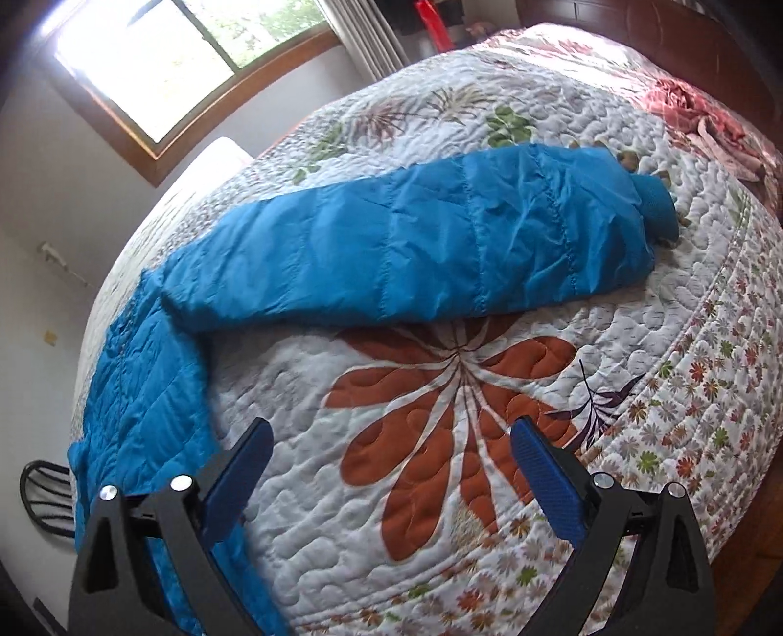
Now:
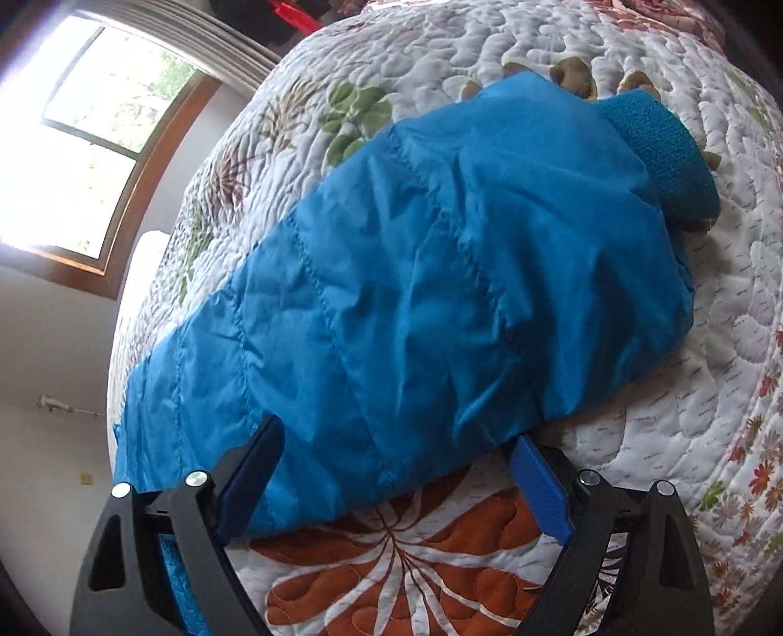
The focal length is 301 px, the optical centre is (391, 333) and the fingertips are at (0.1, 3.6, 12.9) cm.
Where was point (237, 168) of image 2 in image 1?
[396, 115]
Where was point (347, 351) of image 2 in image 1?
[483, 225]
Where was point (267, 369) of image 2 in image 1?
[418, 223]
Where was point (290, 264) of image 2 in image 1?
[453, 179]
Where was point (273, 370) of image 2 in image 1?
[422, 224]
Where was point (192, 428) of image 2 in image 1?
[322, 242]
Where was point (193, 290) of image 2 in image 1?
[324, 175]
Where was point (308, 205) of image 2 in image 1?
[474, 157]
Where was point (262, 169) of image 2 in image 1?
[423, 125]
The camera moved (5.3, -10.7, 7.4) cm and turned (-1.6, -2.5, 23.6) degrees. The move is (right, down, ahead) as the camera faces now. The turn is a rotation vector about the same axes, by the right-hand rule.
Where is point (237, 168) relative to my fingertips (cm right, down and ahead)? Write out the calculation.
Same point in image 1: (396, 115)
Lens distortion: too large to triangulate
Estimated depth ≈ 22.1 cm
Right of the camera ≈ -14.2 cm
Down from the camera ≈ -15.3 cm
From the fingertips = (right, down, depth) − fingertips = (-14.2, -15.3, 22.1) − (0.1, 3.6, 12.9) = (-14.3, -18.9, 9.2) cm
Between the fingers? no
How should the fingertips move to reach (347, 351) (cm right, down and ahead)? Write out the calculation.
Same point in image 1: (483, 225)
Lens distortion: too large to triangulate
Estimated depth ≈ 11.6 cm
Right of the camera = (x − centre x) × depth / focal length = (347 − 391) × 11.6 / 301 = -1.7 cm
Down from the camera = (y − centre y) × depth / focal length = (351 − 333) × 11.6 / 301 = 0.7 cm
From the fingertips = (right, down, depth) − fingertips = (-1.7, 0.7, 11.6) − (0.1, 3.6, 12.9) = (-1.8, -2.9, -1.3) cm
Between the fingers? no
